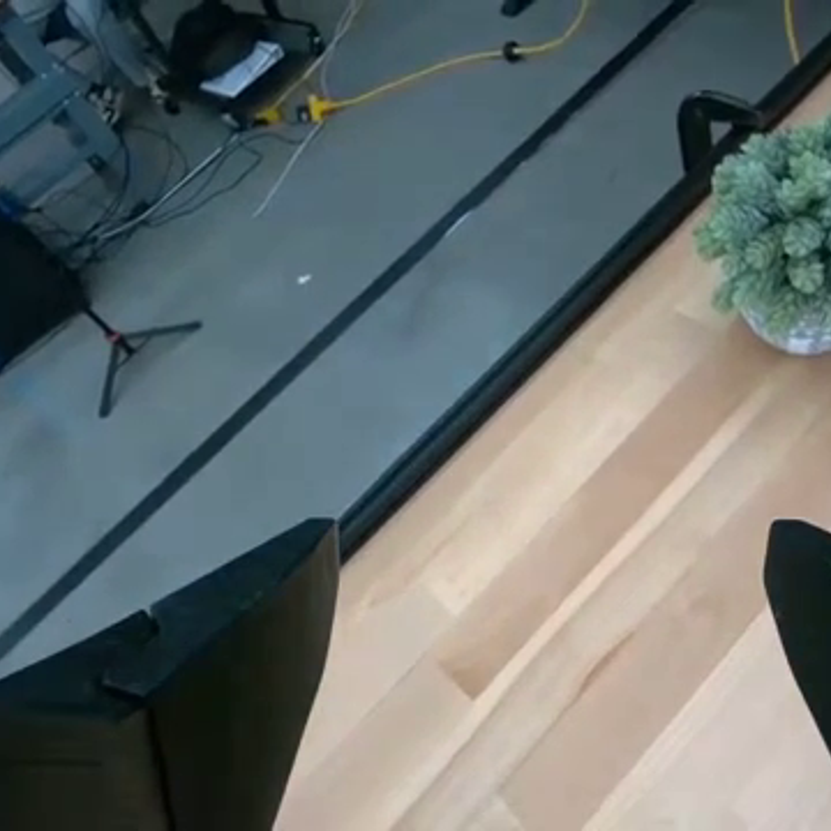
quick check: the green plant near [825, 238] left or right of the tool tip Right.
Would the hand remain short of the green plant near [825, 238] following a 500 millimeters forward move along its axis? No.
